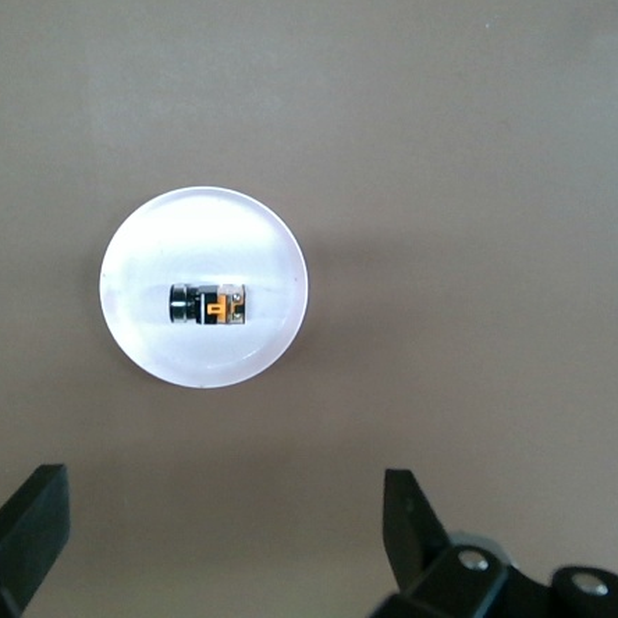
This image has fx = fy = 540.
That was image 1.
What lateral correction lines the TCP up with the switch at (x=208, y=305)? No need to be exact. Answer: left 4 cm
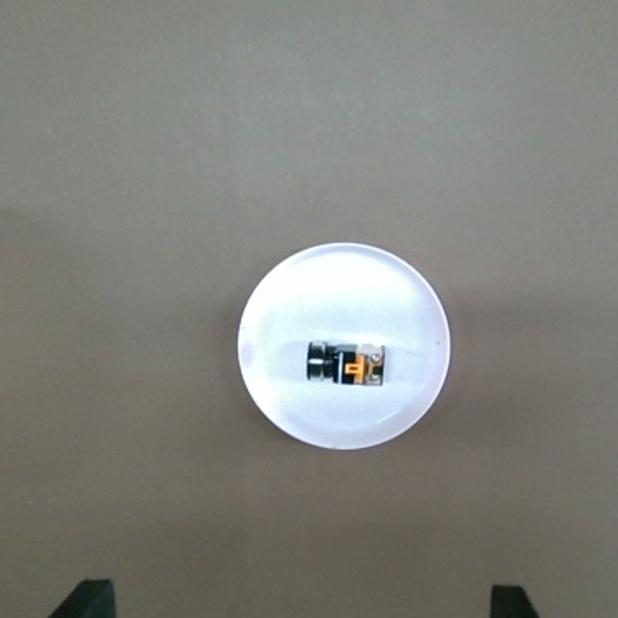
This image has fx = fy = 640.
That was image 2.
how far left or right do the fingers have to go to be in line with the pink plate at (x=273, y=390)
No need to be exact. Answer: left 6 cm
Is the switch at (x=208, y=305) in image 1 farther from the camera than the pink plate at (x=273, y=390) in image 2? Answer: no
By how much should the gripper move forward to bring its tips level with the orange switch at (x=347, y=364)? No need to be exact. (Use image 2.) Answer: approximately 39 cm
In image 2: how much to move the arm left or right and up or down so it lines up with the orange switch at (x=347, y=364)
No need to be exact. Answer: right 1 cm, then up 2 cm
